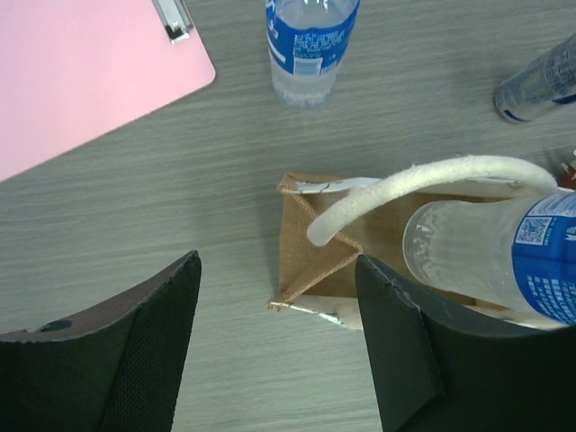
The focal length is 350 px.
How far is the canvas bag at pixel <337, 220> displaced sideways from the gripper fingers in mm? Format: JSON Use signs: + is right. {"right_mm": 25}
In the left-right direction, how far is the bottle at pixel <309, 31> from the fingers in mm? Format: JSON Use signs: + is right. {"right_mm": 17}
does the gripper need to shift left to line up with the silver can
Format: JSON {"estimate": false}
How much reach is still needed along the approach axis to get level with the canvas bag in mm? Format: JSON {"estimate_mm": 19}
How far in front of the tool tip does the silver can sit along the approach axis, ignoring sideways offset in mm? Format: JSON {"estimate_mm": 202}
